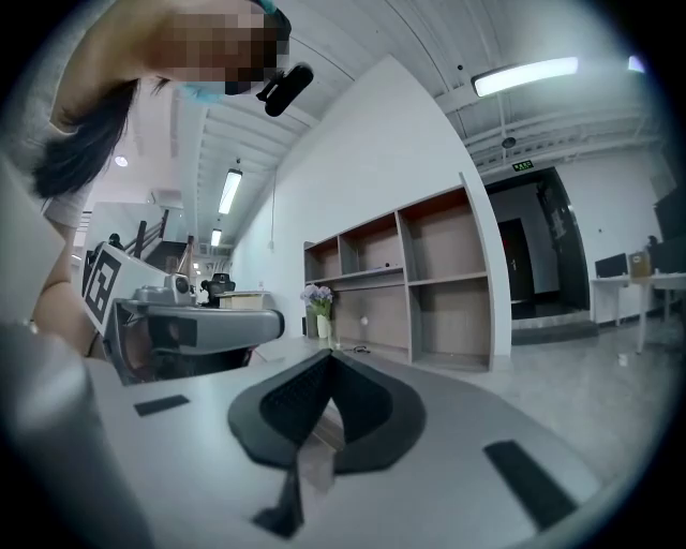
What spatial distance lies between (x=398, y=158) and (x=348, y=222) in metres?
0.45

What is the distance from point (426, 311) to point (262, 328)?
0.62 m

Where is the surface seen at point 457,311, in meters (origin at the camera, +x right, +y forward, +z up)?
(0.413, 0.497, -0.137)

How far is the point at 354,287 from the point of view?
837 millimetres

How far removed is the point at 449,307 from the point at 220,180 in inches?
128.28

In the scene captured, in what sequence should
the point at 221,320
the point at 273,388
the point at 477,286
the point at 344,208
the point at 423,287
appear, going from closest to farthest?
the point at 273,388, the point at 221,320, the point at 477,286, the point at 423,287, the point at 344,208

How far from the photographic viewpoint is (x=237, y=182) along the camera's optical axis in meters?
1.80

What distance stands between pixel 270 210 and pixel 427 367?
7.553 ft

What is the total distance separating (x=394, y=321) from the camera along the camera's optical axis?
67.9 cm

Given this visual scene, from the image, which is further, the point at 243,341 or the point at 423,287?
the point at 423,287

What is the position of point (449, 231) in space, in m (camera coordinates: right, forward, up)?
(0.406, 0.531, 0.156)

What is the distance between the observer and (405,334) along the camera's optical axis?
25.03 inches

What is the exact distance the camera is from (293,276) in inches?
55.62

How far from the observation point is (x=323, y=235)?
112.7cm

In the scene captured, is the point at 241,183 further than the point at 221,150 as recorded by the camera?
Yes

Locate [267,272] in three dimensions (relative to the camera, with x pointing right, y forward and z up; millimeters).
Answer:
(-909, 1911, 0)

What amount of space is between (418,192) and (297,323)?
4.142 feet

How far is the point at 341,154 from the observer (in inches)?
40.86

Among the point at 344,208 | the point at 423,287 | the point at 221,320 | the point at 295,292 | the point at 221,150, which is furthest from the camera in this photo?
the point at 221,150

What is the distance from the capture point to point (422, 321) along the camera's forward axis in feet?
1.92

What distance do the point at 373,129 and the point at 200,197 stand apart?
3225mm

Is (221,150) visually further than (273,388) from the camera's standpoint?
Yes

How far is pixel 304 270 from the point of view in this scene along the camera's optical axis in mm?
977
